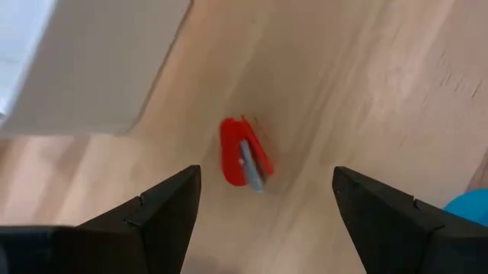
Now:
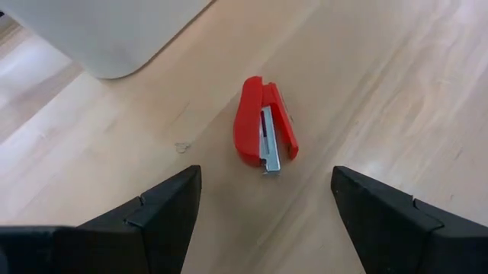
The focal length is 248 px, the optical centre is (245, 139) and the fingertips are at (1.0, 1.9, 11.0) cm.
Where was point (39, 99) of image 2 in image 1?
[75, 162]
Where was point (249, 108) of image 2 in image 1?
[229, 148]
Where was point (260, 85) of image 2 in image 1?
[232, 125]
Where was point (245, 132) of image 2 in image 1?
[230, 169]
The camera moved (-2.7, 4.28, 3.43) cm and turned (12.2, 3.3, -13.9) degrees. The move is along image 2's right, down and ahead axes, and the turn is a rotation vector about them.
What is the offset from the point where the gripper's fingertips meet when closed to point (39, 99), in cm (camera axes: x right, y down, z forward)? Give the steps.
Match in image 1: (75, 162)
Lens distortion: small
Without the rotation = (75, 162) rotated by (-12.2, -3.3, 13.9) degrees = (41, 172)
Shift in y = 172 - 99 = 73 px
Pixels from centre = 172 - 139 = 33 px
Depth = (focal length * move down - pixels from centre * move ahead) / shift = (248 * 4.28 - 33 * 3.43) / 73 = (1061.44 - 113.19) / 73 = 948.25 / 73 = 13.0 cm
Right of the camera: about -11.0 cm
Down from the camera: about -2.1 cm
Offset = (right, down, depth) - fingertips = (-11.0, -2.1, 13.0) - (1.0, 1.9, 11.0) = (-12.0, -4.0, 2.0) cm
Would the fingertips close on that exact spot? no
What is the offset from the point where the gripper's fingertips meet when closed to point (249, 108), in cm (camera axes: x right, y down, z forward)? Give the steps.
Match in image 1: (229, 148)
Lens distortion: small
Without the rotation = (229, 148) rotated by (-12.2, -3.3, 13.9) degrees = (206, 196)
Shift in y = 196 - 108 = 88 px
Pixels from centre = 196 - 139 = 57 px
Depth = (focal length * move down - pixels from centre * move ahead) / shift = (248 * 4.28 - 57 * 3.43) / 88 = (1061.44 - 195.51) / 88 = 865.93 / 88 = 9.8 cm
Right of the camera = (x - centre x) * depth / focal length = (249 - 245) * 9.8 / 248 = 0.2 cm
Down from the camera = (y - centre y) * depth / focal length = (108 - 139) * 9.8 / 248 = -1.2 cm
Offset = (right, down, depth) - fingertips = (0.2, -1.2, 9.8) - (1.0, 1.9, 11.0) = (-0.8, -3.1, -1.2) cm
Would the fingertips close on that exact spot? no
